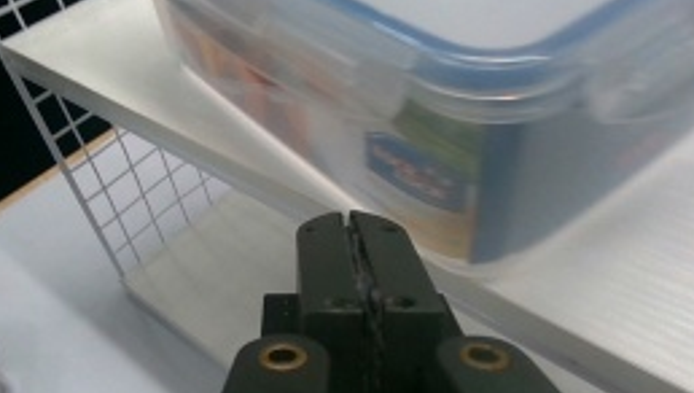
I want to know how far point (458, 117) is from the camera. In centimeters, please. About 13.6 centimeters.
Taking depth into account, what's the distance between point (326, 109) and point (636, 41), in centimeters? It comes to 8.1 centimeters.
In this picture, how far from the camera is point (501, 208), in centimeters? About 15.2 centimeters.
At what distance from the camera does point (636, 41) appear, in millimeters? 147 millimeters, roughly.
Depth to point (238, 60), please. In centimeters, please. Point (238, 60) sits about 21.1 centimeters away.
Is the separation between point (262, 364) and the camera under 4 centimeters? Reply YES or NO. NO
